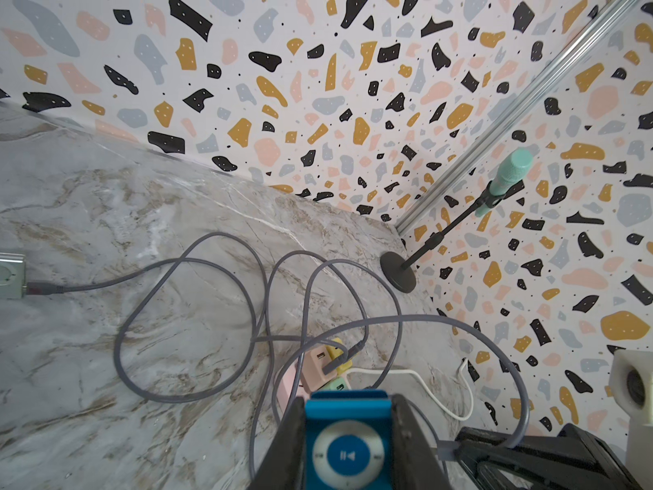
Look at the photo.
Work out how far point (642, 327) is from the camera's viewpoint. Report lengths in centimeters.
approximately 45.2 cm
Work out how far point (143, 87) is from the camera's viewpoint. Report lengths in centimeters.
approximately 45.4 cm
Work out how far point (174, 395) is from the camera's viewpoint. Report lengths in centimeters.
approximately 30.1 cm
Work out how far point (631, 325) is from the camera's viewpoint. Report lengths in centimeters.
approximately 46.3 cm
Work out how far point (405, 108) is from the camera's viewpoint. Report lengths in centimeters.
approximately 60.5 cm
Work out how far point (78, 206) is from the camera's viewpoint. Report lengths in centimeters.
approximately 37.1 cm
